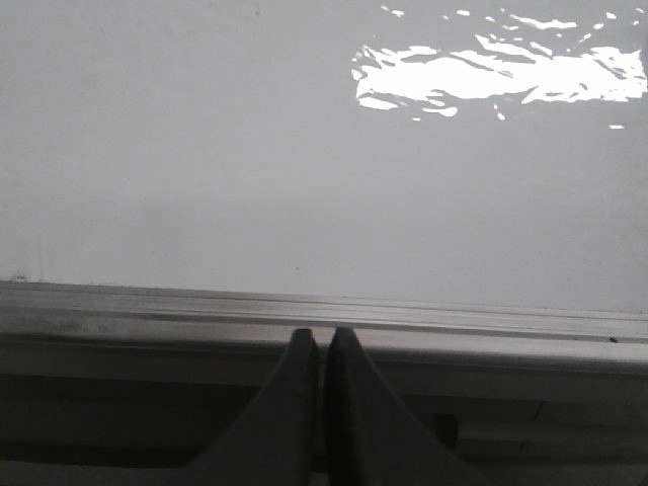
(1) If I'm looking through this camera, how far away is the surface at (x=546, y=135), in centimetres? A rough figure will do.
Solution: Looks like 20 centimetres.
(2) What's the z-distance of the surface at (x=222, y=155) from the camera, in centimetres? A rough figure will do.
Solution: Maybe 20 centimetres.
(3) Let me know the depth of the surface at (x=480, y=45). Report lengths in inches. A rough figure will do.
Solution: Roughly 8 inches.
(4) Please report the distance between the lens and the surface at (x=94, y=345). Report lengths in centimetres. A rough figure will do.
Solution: About 17 centimetres.
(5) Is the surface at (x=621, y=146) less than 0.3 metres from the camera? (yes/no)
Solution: Yes
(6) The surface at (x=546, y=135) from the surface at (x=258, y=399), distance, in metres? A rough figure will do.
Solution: It comes to 0.16 metres.
